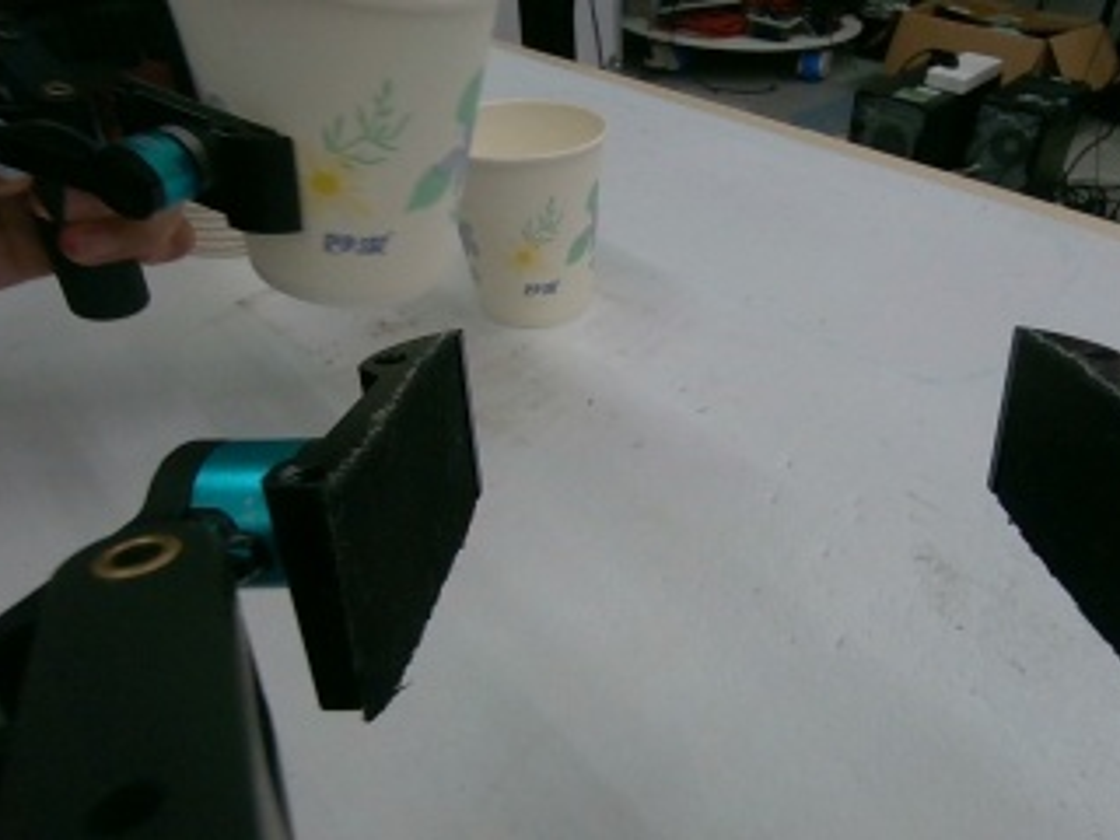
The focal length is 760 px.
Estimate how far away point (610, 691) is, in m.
0.204
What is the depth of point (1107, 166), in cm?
213.3
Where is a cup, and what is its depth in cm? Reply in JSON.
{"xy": [530, 208], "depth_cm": 29.8}
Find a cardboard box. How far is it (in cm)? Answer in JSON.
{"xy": [1048, 43], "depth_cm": 220.4}
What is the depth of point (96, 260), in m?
0.231
